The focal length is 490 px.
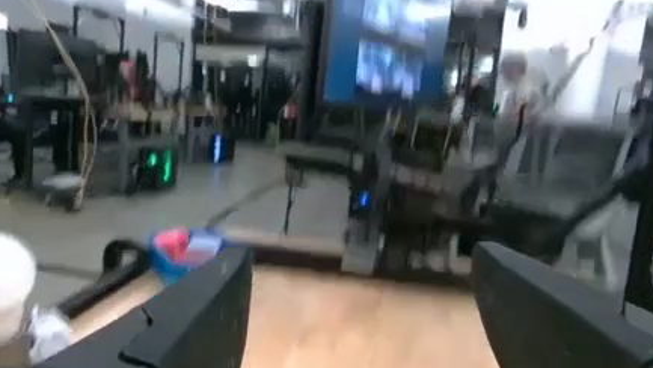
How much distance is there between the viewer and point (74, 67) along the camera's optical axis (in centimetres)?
387.0

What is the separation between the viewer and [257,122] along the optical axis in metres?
5.271

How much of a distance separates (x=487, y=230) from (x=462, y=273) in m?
0.335

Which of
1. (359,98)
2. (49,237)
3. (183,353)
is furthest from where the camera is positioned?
(49,237)

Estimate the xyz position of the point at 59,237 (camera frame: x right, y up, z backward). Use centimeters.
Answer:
(-170.7, -34.2, -307.1)

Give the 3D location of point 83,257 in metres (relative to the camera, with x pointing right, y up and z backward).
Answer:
(-1.415, -0.426, -2.806)

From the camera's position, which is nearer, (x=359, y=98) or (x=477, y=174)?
(x=477, y=174)

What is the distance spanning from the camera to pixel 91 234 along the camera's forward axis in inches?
125.32

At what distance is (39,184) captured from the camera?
3673mm

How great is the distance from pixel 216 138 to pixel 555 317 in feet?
17.395

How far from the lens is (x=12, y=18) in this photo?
4591 mm

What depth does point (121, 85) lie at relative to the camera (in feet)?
13.900

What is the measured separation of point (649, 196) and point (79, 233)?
128.58 inches

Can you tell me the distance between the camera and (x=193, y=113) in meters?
5.158

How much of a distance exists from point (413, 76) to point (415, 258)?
83.6 centimetres

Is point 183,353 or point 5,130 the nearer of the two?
point 183,353

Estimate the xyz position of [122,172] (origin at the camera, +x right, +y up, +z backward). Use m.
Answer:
(-1.740, 0.097, -4.118)

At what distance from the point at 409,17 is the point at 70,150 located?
351.5 centimetres

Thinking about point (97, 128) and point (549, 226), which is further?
point (97, 128)

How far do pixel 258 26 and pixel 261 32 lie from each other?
0.069 metres

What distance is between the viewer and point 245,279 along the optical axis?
9.7 centimetres

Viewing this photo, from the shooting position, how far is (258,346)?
544mm

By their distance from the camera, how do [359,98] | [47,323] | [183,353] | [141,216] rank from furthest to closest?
[141,216] > [359,98] > [47,323] > [183,353]
